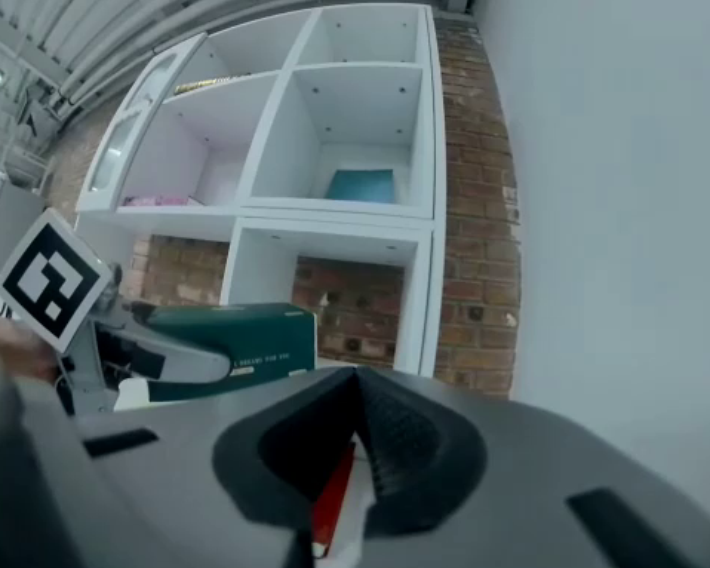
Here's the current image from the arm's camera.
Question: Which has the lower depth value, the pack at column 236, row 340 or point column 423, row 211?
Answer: The pack at column 236, row 340.

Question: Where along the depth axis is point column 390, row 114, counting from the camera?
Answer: 16.8 in.

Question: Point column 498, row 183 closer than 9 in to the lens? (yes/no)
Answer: No.

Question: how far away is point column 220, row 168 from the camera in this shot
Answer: 23.8 in.

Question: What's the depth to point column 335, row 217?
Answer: 11.5 in.

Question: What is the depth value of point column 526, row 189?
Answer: 20.3 in.

